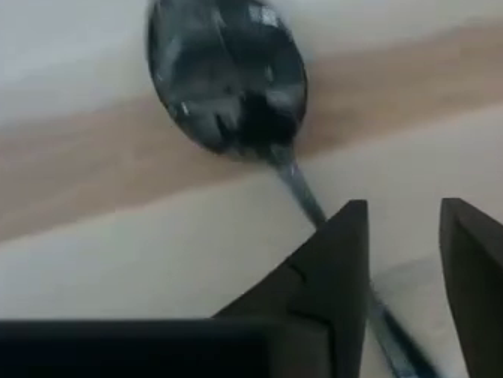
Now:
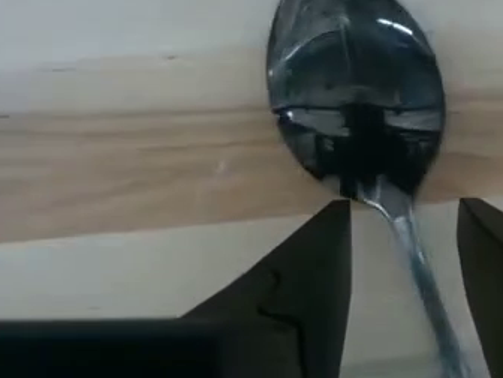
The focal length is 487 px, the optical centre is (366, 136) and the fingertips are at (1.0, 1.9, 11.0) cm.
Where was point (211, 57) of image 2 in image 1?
[98, 59]
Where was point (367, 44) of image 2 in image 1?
[240, 36]
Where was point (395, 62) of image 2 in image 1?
[265, 47]
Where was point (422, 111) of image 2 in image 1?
[291, 83]
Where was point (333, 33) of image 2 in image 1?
[209, 33]
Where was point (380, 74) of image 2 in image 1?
[255, 59]
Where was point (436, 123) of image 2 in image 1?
[302, 90]
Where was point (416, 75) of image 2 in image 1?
[282, 55]
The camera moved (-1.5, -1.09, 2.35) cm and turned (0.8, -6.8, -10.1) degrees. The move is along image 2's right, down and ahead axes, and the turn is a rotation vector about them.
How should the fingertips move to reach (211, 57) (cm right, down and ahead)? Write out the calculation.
In image 1: (98, 59)
Lens distortion: small, but the parallax is too slight for a reliable depth
Estimated depth ≈ 11.6 cm
Right of the camera = (x - centre x) * depth / focal length = (211 - 366) * 11.6 / 487 = -3.7 cm
Down from the camera = (y - centre y) * depth / focal length = (57 - 136) * 11.6 / 487 = -1.9 cm
Offset = (right, down, depth) - fingertips = (-3.7, -1.9, 11.6) - (1.0, 1.9, 11.0) = (-4.7, -3.8, 0.6) cm
Between the fingers? no
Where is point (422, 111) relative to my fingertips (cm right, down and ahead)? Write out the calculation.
In image 1: (291, 83)
Lens distortion: small
Without the rotation = (291, 83) rotated by (-0.8, 6.8, 10.1) degrees = (359, 83)
Parallax in x = 359 - 422 = -63 px
Pixels from centre = 359 - 366 = -7 px
Depth = (focal length * move right - pixels from centre * move ahead) / parallax = (487 * (-1.5) - (-7) * 2.35) / (-63) = (-730.5 - (-16.45)) / (-63) = -714.05 / (-63) = 11.3 cm
Right of the camera = (x - centre x) * depth / focal length = (422 - 366) * 11.3 / 487 = 1.3 cm
Down from the camera = (y - centre y) * depth / focal length = (111 - 136) * 11.3 / 487 = -0.6 cm
Offset = (right, down, depth) - fingertips = (1.3, -0.6, 11.3) - (1.0, 1.9, 11.0) = (0.3, -2.5, 0.3) cm
Between the fingers? no
